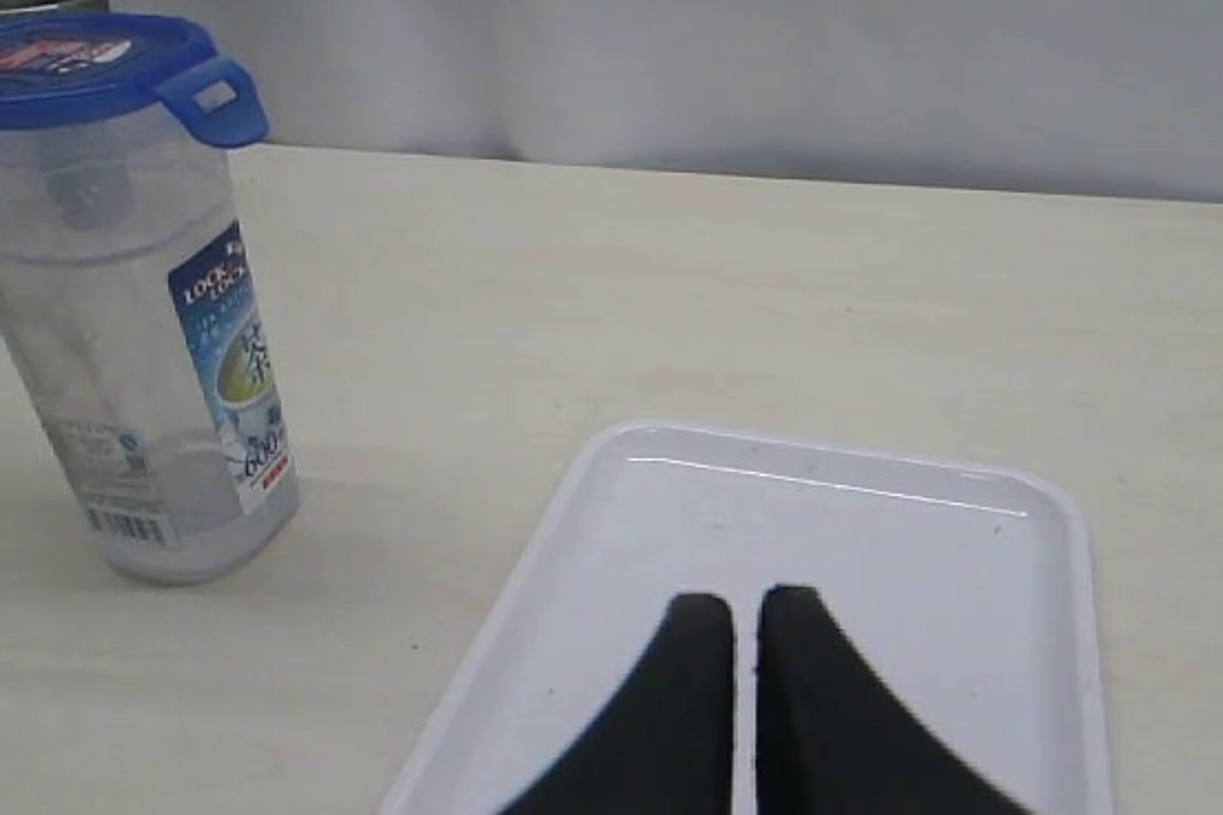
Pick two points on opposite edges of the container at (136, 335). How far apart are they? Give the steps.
True size: about 18.4 cm
Edges: (116, 15), (164, 580)
Apparent size = sqrt((164 - 116)^2 + (580 - 15)^2) = 567 px
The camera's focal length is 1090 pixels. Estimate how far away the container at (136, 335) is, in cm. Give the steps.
Distance from the camera = focal length * true size / apparent size = 1090 * 18.4 / 567 = 35.4 cm
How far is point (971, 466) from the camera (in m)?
0.44
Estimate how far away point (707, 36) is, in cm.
67.6
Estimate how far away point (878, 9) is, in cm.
65.4
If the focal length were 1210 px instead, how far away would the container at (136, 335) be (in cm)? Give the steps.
Distance from the camera = focal length * true size / apparent size = 1210 * 18.4 / 567 = 39.3 cm
